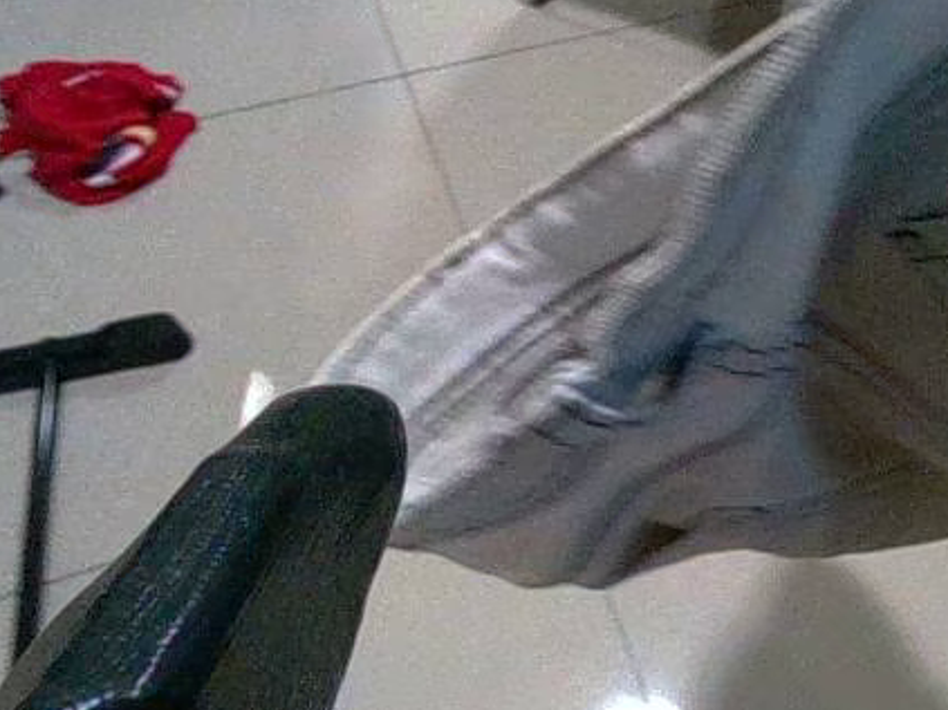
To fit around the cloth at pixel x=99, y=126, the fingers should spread 0.206 meters.
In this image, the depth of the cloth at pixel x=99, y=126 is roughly 1.033 meters.
